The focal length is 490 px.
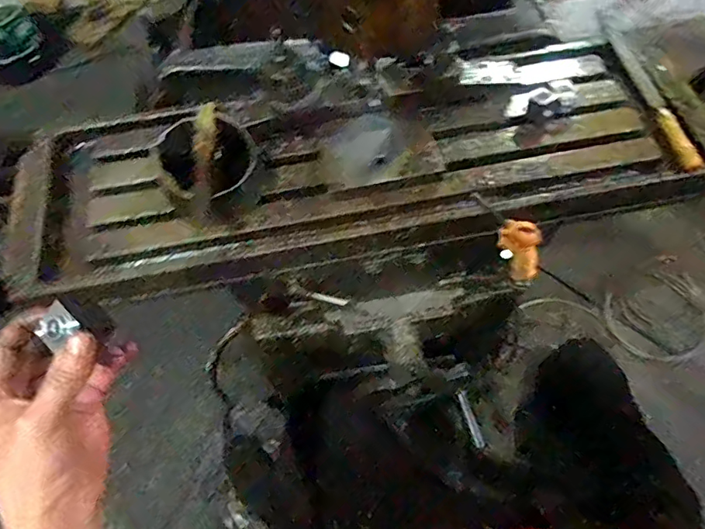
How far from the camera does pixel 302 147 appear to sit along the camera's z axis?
566 mm

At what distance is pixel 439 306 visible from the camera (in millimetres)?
675

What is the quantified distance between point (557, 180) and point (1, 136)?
1495 mm

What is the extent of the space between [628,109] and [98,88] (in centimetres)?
141.8

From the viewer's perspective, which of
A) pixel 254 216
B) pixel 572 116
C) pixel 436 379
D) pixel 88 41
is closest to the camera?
pixel 254 216

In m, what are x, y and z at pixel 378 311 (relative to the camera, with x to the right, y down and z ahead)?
(0.035, 0.063, 0.659)

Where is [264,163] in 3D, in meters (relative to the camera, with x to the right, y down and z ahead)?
(-0.102, -0.118, 0.571)

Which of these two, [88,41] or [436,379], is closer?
[436,379]

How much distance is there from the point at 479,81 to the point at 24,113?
4.537 feet

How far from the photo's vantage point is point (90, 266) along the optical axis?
1.700 ft

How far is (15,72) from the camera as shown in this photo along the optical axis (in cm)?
133.6

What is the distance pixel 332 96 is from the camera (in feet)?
1.809

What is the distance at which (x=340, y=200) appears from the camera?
0.545m

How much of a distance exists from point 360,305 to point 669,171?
0.393 metres

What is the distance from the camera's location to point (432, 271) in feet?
2.203

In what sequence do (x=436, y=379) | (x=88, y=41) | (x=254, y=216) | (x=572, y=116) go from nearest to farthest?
1. (x=254, y=216)
2. (x=572, y=116)
3. (x=436, y=379)
4. (x=88, y=41)

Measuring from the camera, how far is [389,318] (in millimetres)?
662

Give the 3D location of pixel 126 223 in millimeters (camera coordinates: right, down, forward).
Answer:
(-251, -46, 542)

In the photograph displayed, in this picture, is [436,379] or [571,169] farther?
[436,379]

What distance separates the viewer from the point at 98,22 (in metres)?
1.350

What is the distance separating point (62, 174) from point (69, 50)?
39.16 inches

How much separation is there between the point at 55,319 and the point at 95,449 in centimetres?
8.9

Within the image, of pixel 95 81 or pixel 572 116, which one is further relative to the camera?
pixel 95 81
